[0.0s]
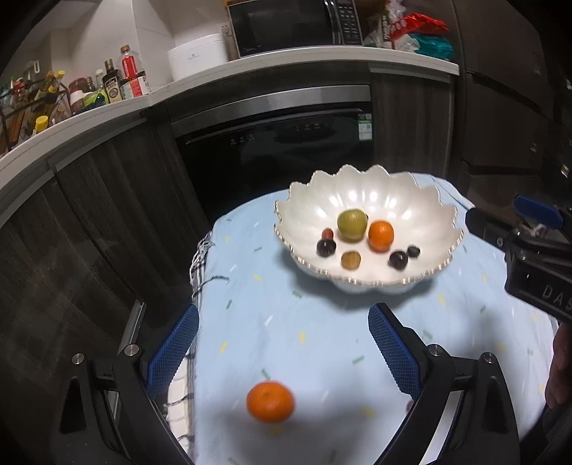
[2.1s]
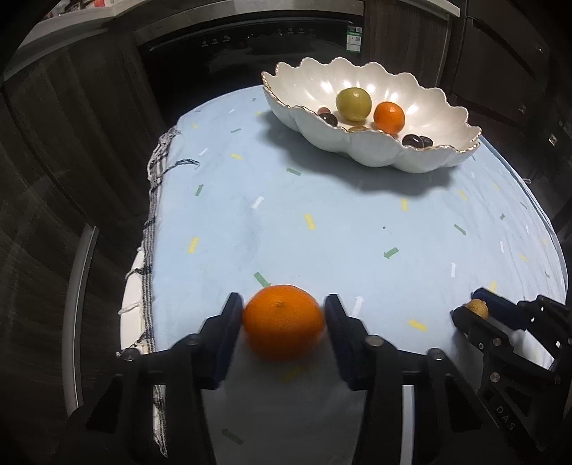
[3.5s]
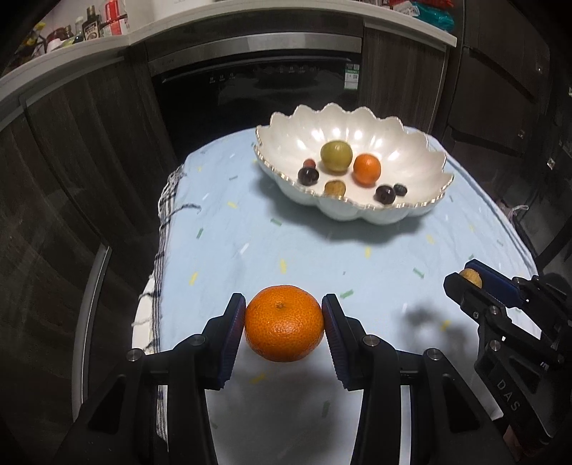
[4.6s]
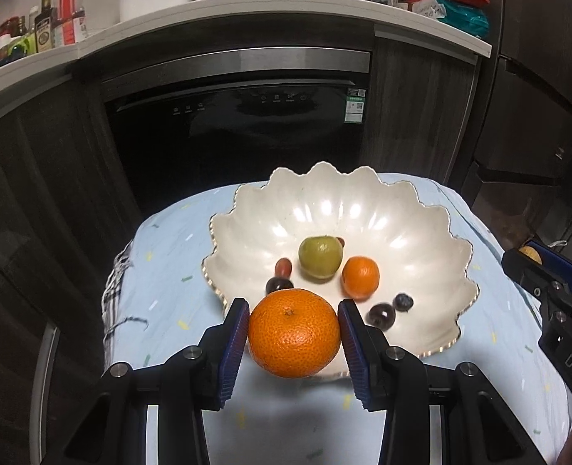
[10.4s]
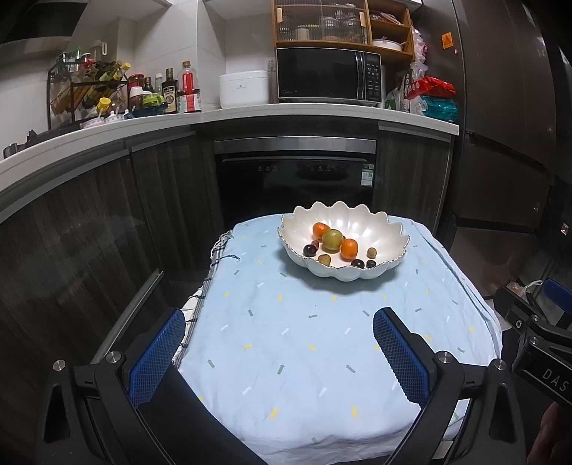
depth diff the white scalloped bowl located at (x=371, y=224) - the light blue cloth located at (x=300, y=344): 24.3 cm
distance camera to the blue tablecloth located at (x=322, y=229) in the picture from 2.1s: 16.8 cm
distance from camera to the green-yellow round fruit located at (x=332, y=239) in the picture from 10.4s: 47.5 cm
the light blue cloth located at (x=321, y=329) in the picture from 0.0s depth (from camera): 23.7 cm
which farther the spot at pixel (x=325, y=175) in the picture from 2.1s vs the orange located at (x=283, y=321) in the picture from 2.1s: The spot at pixel (x=325, y=175) in the picture from 2.1s
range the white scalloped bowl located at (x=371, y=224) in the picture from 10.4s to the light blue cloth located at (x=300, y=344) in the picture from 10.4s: 35.7 cm
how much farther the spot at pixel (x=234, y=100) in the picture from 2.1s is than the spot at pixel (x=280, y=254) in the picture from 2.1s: 15.2 cm
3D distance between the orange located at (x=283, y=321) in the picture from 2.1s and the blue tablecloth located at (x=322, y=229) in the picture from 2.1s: 8.8 cm
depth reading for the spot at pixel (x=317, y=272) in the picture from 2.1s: 15.0 cm
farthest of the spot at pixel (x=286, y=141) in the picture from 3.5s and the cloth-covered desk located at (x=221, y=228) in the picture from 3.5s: The spot at pixel (x=286, y=141) in the picture from 3.5s
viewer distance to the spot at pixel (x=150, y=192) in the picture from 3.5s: 52.0 cm
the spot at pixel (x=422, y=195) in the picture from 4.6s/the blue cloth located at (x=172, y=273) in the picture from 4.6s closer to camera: The blue cloth located at (x=172, y=273) in the picture from 4.6s
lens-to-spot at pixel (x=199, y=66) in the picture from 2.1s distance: 38.8 cm
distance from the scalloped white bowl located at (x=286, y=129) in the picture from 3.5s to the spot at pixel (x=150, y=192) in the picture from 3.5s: 42.6 cm
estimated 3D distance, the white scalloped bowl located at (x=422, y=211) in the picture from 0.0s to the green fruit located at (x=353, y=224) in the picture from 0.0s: 13.9 cm
